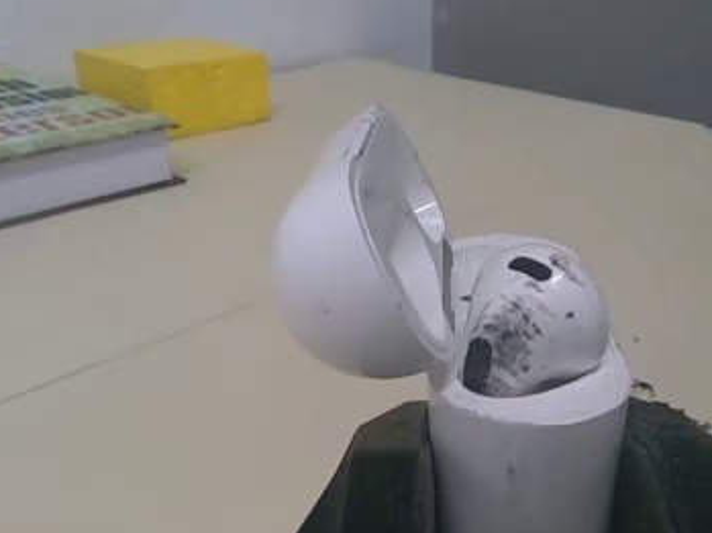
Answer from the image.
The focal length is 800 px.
the earbud grasp width: 13 millimeters.
